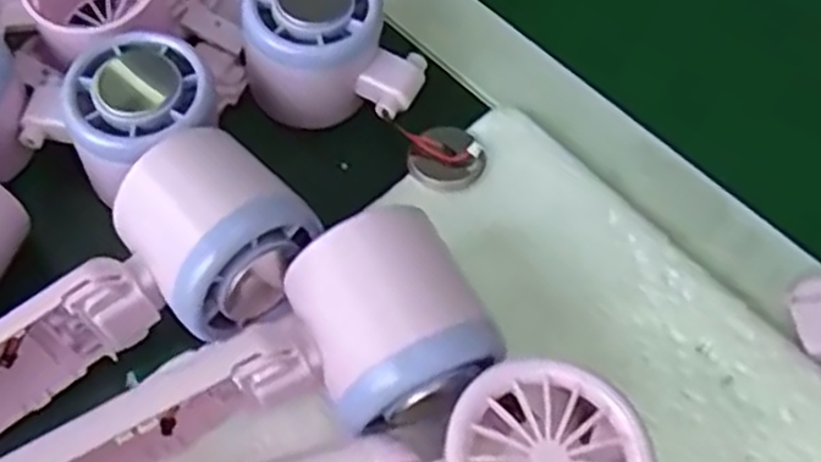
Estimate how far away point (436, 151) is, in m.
0.332
